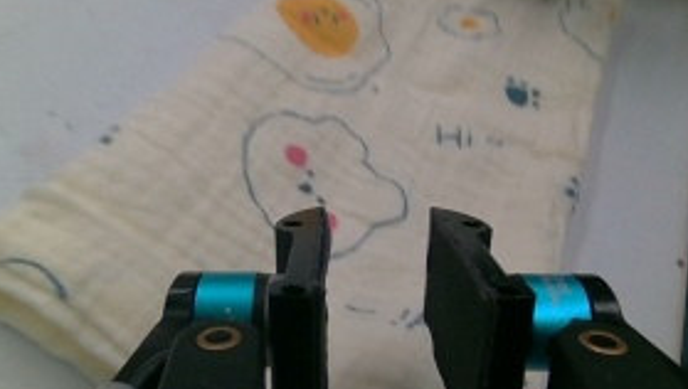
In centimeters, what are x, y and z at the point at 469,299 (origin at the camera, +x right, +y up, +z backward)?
(1.9, -1.6, -7.9)

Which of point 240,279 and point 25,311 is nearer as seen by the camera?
point 240,279

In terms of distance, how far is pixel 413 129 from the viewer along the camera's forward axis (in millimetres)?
211

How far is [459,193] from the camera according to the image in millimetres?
193

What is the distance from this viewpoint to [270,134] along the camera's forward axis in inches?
7.61

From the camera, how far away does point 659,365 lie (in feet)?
0.215

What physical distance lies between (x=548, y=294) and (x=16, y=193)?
0.518 feet

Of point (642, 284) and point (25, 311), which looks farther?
point (642, 284)

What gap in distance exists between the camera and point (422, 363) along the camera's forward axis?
14.5cm

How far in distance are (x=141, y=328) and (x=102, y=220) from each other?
0.127ft

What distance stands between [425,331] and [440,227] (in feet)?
0.220

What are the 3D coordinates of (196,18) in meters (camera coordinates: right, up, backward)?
(-0.065, 0.077, -0.237)

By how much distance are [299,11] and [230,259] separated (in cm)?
12.7

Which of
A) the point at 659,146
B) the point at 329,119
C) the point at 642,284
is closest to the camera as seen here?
the point at 642,284

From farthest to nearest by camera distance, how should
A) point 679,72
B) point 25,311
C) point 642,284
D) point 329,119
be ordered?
point 679,72
point 329,119
point 642,284
point 25,311

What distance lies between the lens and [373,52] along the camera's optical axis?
236mm

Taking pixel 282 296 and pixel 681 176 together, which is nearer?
pixel 282 296

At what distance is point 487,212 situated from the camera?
0.188m

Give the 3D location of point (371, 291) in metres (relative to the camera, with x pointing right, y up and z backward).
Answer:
(0.008, -0.029, -0.160)

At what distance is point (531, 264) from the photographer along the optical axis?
17.6 cm

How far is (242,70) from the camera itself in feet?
0.674

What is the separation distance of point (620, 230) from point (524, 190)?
0.119 ft
